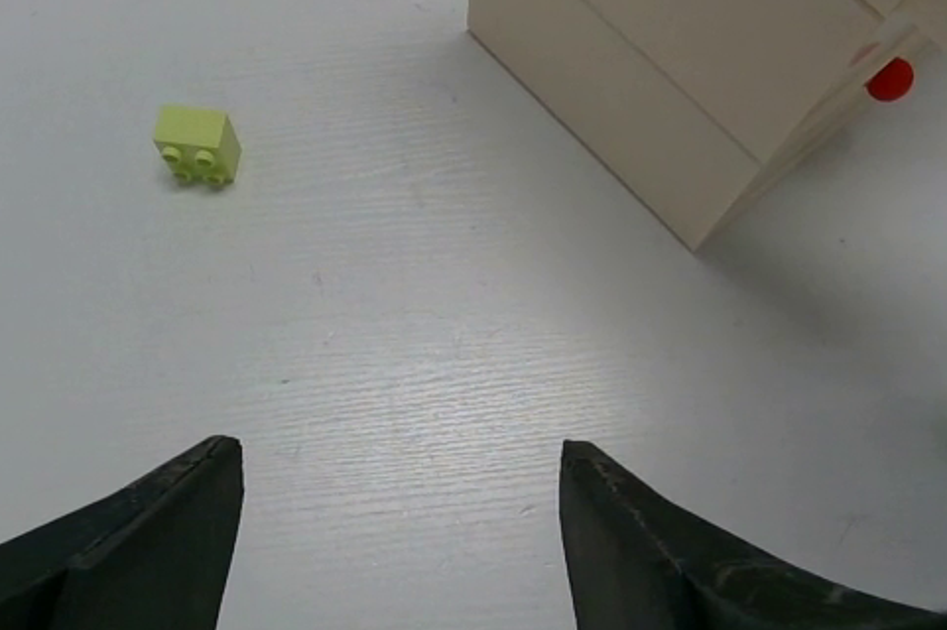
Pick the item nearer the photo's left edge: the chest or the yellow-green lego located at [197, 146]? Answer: the yellow-green lego
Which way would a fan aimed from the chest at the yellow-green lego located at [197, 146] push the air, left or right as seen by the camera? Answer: left
